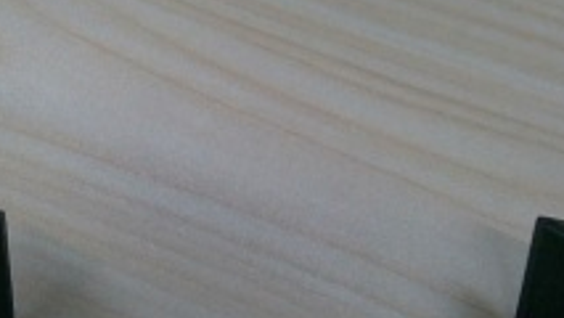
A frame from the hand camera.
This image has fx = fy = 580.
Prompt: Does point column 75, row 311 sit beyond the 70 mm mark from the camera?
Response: Yes

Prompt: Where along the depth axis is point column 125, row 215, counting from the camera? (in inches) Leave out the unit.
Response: 4.2

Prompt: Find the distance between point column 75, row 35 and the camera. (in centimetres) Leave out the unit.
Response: 13.0

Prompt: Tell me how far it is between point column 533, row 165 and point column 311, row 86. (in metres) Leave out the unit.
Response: 0.048

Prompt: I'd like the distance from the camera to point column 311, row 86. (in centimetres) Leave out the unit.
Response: 12.9

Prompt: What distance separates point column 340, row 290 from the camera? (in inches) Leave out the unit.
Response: 4.1

